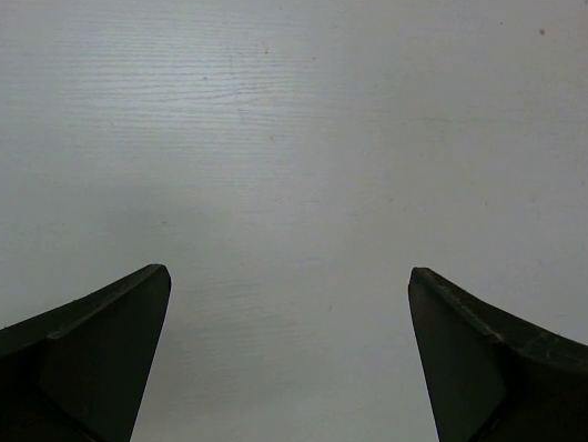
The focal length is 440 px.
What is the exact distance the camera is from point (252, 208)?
386 mm

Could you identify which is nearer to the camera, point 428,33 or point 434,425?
point 428,33

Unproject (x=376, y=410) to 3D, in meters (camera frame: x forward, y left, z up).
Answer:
(0.443, -0.085, -0.195)

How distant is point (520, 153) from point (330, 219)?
234 mm

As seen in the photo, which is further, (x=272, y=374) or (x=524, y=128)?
(x=524, y=128)

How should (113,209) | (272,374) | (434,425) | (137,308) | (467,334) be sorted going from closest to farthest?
(467,334) < (137,308) < (113,209) < (272,374) < (434,425)

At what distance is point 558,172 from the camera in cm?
48.8

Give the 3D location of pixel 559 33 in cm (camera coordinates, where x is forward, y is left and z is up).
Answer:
(47.2, -29.2, 20.6)

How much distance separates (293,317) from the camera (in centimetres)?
40.6

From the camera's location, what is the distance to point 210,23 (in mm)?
362

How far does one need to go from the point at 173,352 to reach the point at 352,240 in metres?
0.19

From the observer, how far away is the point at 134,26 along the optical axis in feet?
1.13

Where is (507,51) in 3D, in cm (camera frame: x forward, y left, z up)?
(45.3, -22.5, 17.8)

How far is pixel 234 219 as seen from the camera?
1.252ft

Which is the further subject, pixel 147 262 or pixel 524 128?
pixel 524 128

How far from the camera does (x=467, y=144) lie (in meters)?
0.45

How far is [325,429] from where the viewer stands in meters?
0.43

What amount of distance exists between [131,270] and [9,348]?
0.963ft

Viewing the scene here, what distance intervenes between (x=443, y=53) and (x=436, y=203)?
0.15 metres

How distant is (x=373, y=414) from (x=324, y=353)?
9.1 centimetres

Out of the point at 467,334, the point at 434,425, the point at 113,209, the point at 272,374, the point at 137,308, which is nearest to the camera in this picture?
the point at 467,334

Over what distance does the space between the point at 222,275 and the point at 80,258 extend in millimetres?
114

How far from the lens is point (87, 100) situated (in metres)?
0.34
